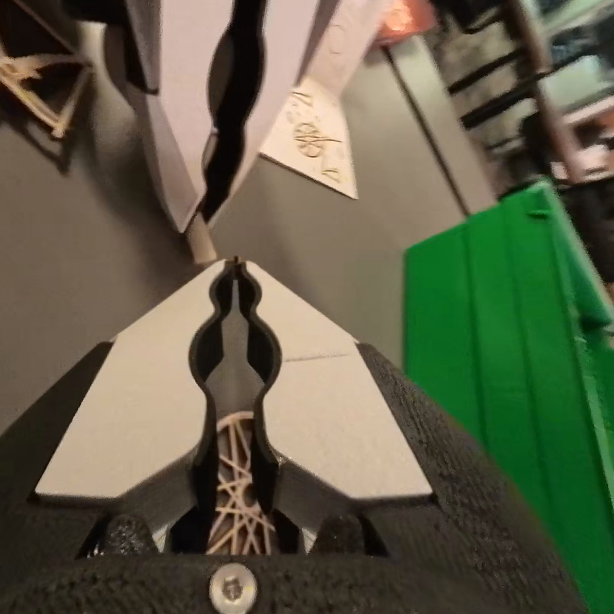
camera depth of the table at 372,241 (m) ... 0.319
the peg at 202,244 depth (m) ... 0.173
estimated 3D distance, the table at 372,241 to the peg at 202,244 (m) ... 0.174
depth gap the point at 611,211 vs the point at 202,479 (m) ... 1.774
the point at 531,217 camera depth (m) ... 0.294
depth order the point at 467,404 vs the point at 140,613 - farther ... point at 467,404
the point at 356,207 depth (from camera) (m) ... 0.312
